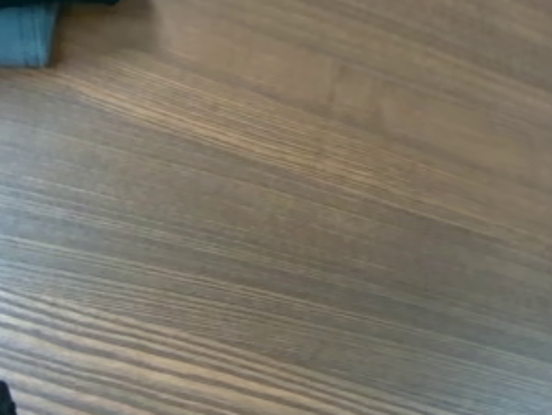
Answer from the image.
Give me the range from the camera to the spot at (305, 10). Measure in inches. 17.6
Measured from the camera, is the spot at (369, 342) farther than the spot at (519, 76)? no
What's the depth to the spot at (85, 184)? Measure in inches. 13.6
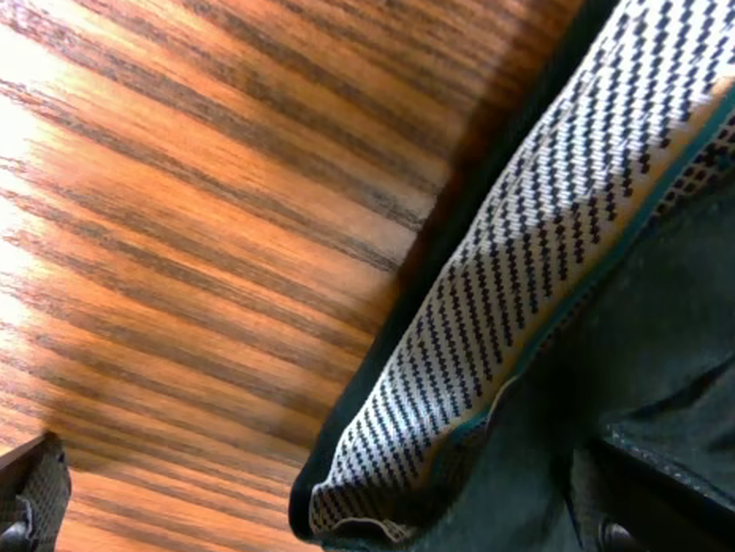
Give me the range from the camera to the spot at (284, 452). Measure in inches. 3.8
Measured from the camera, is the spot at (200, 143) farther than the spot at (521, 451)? no
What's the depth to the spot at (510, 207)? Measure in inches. 2.7
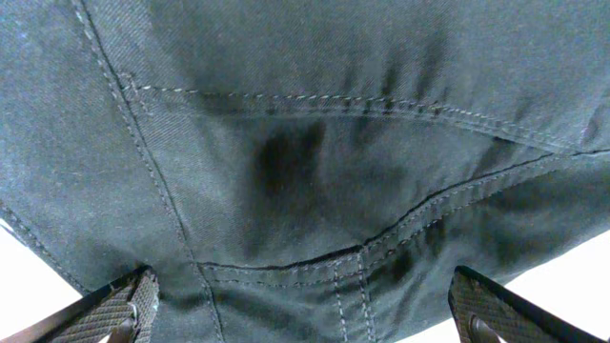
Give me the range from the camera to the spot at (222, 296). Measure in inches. 4.3
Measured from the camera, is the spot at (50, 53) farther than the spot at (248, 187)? no
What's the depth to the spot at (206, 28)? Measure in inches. 2.7
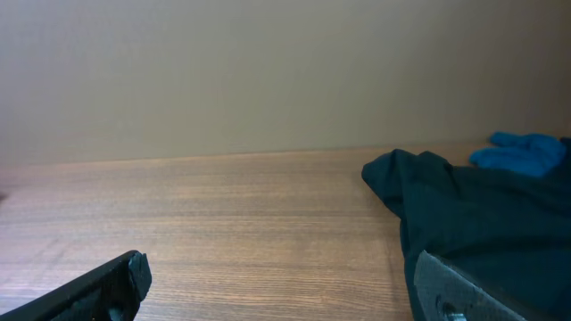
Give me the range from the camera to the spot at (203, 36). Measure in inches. 21.5
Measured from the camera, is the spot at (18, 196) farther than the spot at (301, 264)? yes
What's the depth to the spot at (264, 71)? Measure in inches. 22.3
